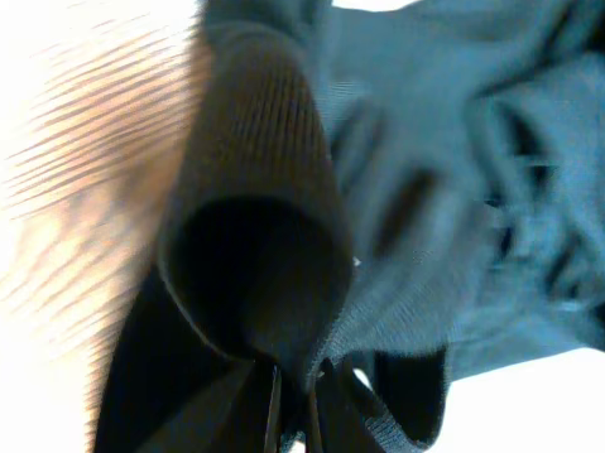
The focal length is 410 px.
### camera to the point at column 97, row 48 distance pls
183 millimetres

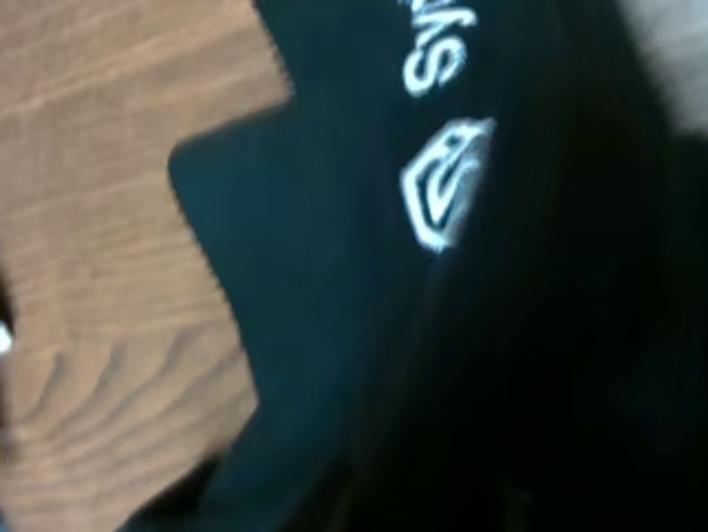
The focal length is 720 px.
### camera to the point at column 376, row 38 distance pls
186 millimetres

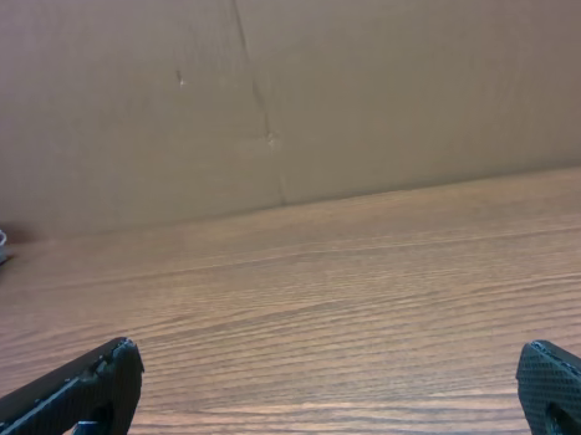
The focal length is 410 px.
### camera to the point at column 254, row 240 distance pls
576 millimetres

